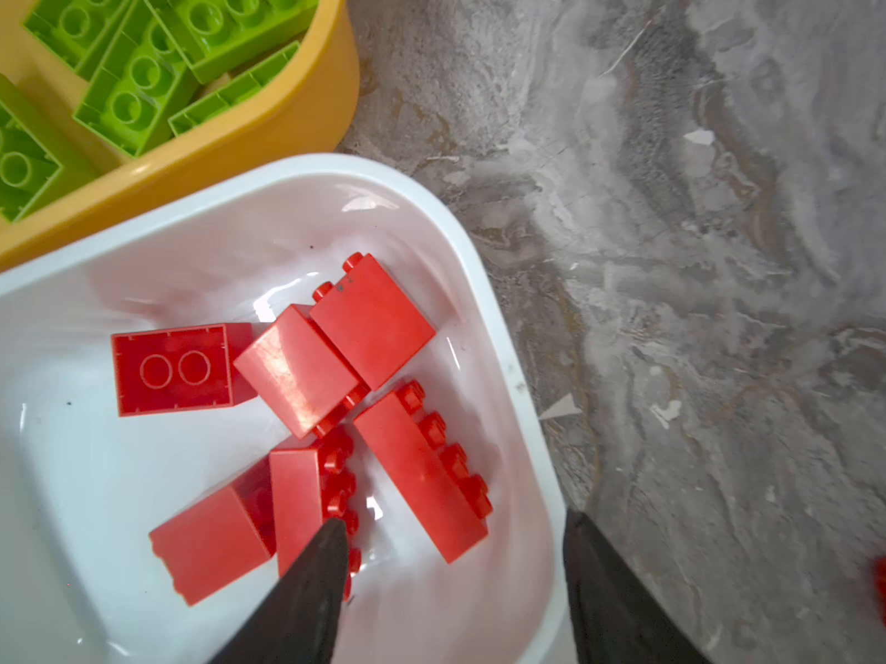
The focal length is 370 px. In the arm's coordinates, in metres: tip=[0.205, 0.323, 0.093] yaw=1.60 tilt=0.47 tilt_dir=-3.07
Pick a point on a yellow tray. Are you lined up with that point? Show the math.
Yellow tray: at (295, 118)
Where the gripper would land: (448, 469)
Gap right in the image ≈ -0.048 m
Gap up in the image ≈ 0.113 m
Image right, in the arm's axes = (cos(yaw), sin(yaw)) = (cos(1.60), sin(1.60)) = (-0.029, 1.000)
Image up, in the arm's axes = (-sin(yaw), cos(yaw)) = (-1.000, -0.029)
Move = gap right · image right + gap up · image up = -0.048 · (-0.029, 1.000) + 0.113 · (-1.000, -0.029) = (-0.112, -0.051) m
Target = tip + move = (0.205, 0.323) + (-0.112, -0.051) = (0.093, 0.272) m
Distance to move = √((-0.112)² + (-0.051)²) = 0.123 m
Lined up (within 0.02 m)? 0.123 ≥ 0.02, so no
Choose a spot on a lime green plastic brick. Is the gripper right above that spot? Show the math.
Lime green plastic brick: at (30, 157)
Where the gripper would land: (448, 469)
Gap right in the image ≈ -0.171 m
Gap up in the image ≈ 0.116 m
Image right, in the arm's axes = (cos(yaw), sin(yaw)) = (cos(1.60), sin(1.60)) = (-0.029, 1.000)
Image up, in the arm's axes = (-sin(yaw), cos(yaw)) = (-1.000, -0.029)
Move = gap right · image right + gap up · image up = -0.171 · (-0.029, 1.000) + 0.116 · (-1.000, -0.029) = (-0.111, -0.174) m
Target = tip + move = (0.205, 0.323) + (-0.111, -0.174) = (0.094, 0.149) m
Distance to move = √((-0.111)² + (-0.174)²) = 0.206 m
Lined up (within 0.02 m)? 0.206 ≥ 0.02, so no
